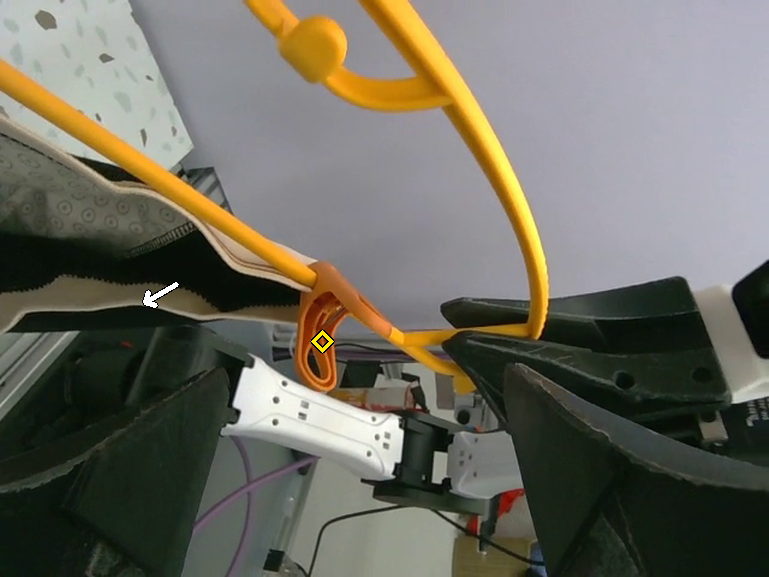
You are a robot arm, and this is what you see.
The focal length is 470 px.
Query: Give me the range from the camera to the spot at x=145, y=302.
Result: 6.6 inches
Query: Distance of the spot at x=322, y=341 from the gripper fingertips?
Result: 1.1 inches
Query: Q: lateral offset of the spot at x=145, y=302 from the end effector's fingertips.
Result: 3.2 inches to the left
